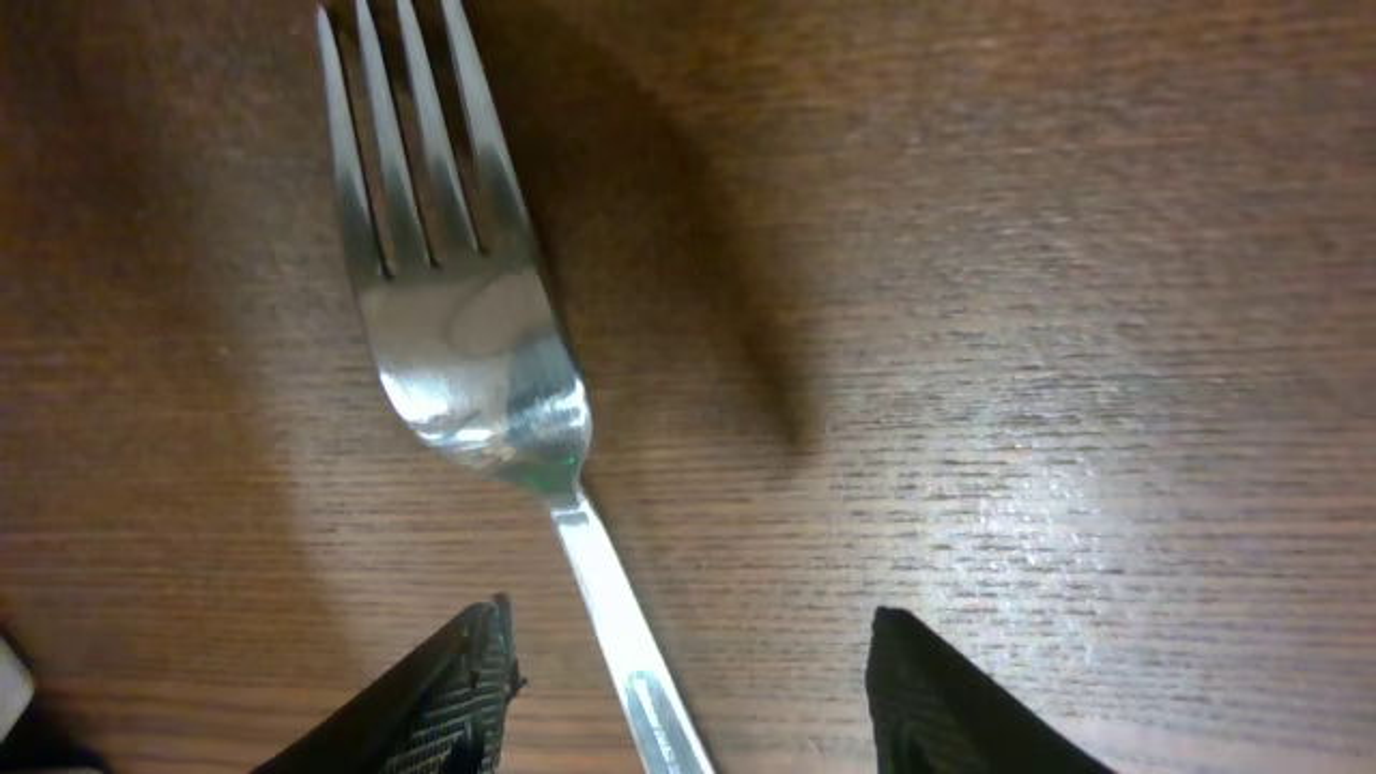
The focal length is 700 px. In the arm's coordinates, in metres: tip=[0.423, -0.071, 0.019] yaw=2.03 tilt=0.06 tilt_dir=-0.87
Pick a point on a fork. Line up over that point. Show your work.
Fork: pixel (480, 375)
Spot straight below the gripper: (690, 519)
Gap right in the picture ~ -0.030 m
Gap up in the picture ~ 0.030 m
Picture right, in the arm's axes = (cos(yaw), sin(yaw)) = (cos(2.03), sin(2.03)) = (-0.443, 0.896)
Picture up, in the arm's axes = (-sin(yaw), cos(yaw)) = (-0.896, -0.443)
Move = gap right * picture right + gap up * picture up = -0.030 * (-0.443, 0.896) + 0.030 * (-0.896, -0.443) = (-0.014, -0.040) m
New position = tip + move = (0.423, -0.071) + (-0.014, -0.040) = (0.409, -0.111) m
Length of the move = sqrt((-0.014)**2 + (-0.040)**2) = 0.042 m
Lined up before moving (within 0.02 m)? 0.042 >= 0.02, so no
